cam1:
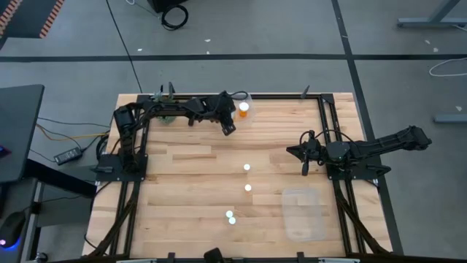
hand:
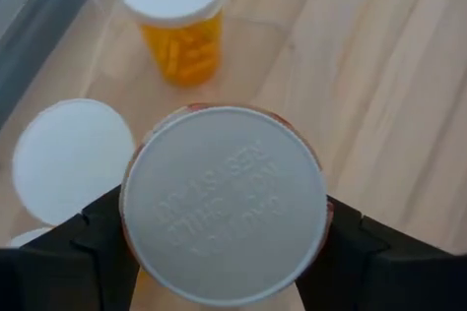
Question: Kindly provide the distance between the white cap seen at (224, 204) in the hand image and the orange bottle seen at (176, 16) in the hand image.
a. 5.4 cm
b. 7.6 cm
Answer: b

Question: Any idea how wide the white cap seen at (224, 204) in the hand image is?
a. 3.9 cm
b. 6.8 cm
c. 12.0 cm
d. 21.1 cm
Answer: a

